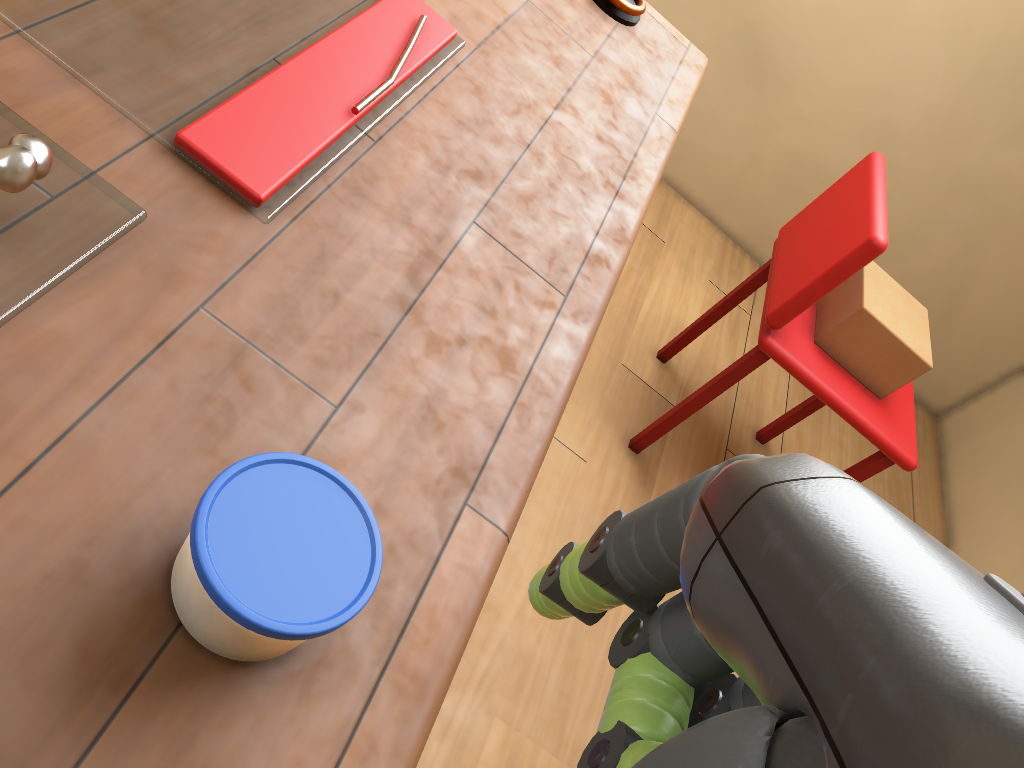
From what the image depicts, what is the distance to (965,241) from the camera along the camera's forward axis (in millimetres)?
2668

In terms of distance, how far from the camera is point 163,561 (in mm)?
501

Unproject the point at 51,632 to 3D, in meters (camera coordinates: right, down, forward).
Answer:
(-0.240, 0.130, 0.449)

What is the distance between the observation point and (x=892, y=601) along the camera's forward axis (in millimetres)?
94

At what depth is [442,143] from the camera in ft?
2.930

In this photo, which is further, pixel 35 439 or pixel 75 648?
pixel 35 439

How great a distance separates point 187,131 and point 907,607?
2.261 ft

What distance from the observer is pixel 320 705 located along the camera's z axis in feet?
1.668

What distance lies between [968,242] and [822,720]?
296.4 cm

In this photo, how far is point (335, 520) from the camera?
498mm

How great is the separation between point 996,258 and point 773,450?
3.364ft

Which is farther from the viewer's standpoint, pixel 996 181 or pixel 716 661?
pixel 996 181

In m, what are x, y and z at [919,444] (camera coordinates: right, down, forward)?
(1.367, 0.203, 2.887)

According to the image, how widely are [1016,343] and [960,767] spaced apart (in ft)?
10.465

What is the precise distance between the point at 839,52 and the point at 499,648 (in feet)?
6.389

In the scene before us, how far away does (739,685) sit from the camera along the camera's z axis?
17.1cm

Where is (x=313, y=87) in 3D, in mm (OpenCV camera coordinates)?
(-183, -274, 794)

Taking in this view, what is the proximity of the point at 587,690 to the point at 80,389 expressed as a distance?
1.240m

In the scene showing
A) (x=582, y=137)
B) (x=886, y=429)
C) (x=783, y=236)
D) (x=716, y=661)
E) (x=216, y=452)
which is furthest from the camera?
(x=783, y=236)

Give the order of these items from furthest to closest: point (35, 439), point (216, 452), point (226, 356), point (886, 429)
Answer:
point (886, 429), point (226, 356), point (216, 452), point (35, 439)

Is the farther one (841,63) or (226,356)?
(841,63)

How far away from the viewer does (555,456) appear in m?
1.845

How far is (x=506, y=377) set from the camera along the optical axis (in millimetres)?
756
